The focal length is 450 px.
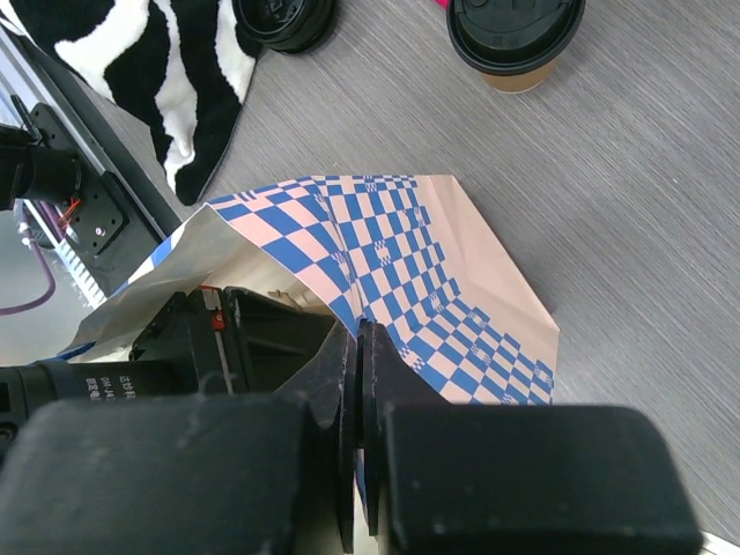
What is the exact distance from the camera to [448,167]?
1.338 feet

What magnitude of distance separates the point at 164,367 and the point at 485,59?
0.28 m

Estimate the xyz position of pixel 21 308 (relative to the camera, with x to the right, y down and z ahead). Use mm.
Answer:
(-464, 41, 593)

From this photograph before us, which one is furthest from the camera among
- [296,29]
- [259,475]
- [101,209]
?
[101,209]

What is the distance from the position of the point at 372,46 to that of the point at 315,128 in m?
0.09

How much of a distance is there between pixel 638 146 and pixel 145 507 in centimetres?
41.8

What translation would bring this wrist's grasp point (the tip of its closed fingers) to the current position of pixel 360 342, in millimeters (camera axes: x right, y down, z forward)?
(0, 0, -28)

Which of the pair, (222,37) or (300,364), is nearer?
(300,364)

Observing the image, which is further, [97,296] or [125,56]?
[97,296]

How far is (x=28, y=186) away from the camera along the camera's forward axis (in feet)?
1.59

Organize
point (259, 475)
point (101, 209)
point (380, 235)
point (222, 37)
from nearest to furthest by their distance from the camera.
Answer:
point (259, 475)
point (380, 235)
point (222, 37)
point (101, 209)

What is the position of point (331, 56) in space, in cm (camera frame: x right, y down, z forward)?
(-3.9, -21.4, 43.7)

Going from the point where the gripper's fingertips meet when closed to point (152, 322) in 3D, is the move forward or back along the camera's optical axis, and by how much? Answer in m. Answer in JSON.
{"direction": "forward", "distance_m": 0.041}

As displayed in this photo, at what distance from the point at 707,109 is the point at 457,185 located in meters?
0.20

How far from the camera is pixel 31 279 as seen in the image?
58.8 cm

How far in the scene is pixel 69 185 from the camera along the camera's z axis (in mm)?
524

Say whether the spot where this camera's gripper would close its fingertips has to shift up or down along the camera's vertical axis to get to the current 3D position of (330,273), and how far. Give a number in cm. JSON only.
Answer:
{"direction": "up", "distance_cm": 1.9}

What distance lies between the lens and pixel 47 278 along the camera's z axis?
0.58m

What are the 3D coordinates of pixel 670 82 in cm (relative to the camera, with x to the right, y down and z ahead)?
(23.3, -15.2, 34.9)

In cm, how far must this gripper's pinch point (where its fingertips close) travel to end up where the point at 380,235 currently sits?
6.4

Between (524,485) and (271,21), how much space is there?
0.47 metres

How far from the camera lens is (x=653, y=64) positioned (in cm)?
35.2

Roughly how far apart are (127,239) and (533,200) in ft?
1.48

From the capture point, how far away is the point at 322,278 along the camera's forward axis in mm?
133

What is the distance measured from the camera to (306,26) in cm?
39.6

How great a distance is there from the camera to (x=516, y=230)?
39.3 cm

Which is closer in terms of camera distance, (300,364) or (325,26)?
(300,364)
